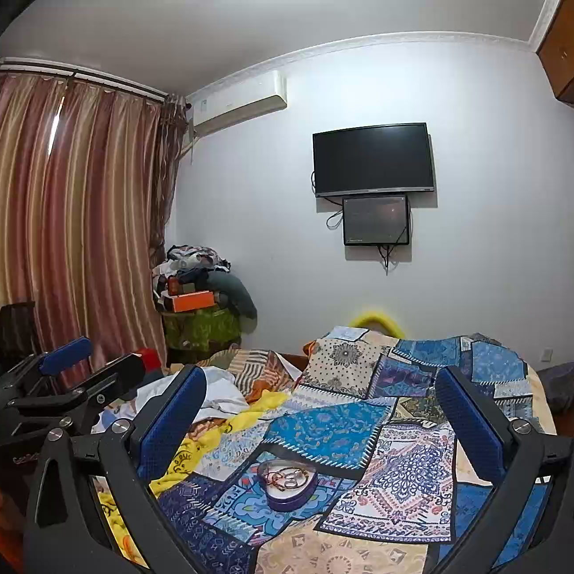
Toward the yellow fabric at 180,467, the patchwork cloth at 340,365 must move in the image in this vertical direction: down.
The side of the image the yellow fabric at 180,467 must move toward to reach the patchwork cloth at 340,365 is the right.
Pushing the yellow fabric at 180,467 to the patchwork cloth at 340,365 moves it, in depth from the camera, farther
